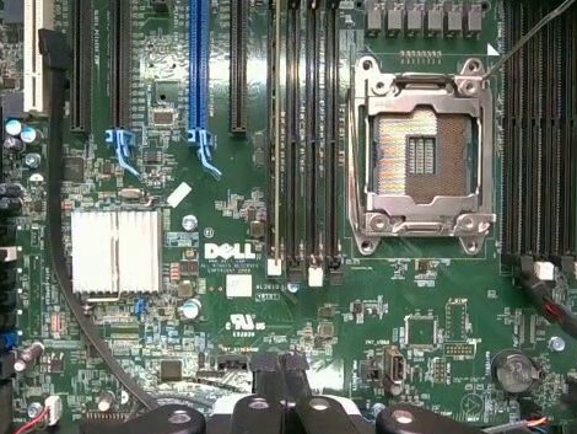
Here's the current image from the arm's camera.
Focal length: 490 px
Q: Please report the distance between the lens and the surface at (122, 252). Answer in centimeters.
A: 23.9 cm
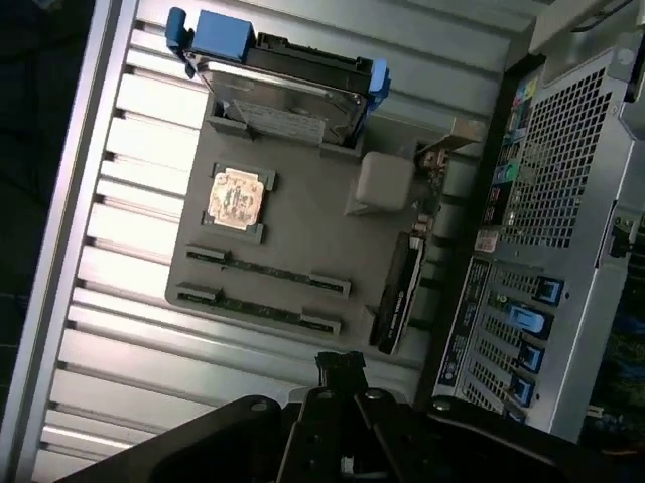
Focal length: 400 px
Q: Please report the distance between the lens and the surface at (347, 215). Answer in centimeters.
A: 35.3 cm
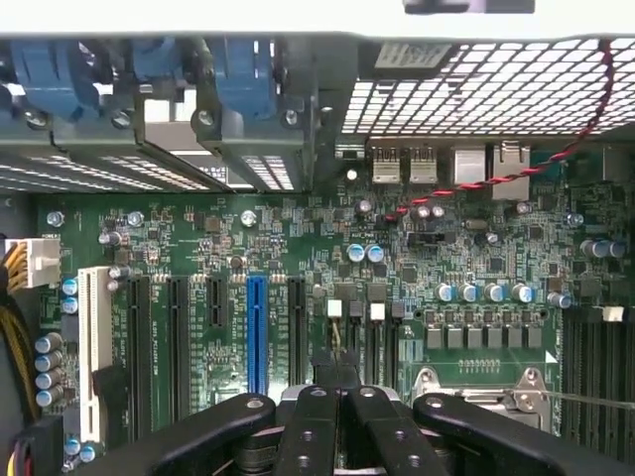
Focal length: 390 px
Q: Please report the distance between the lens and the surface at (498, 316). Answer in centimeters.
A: 20.5 cm
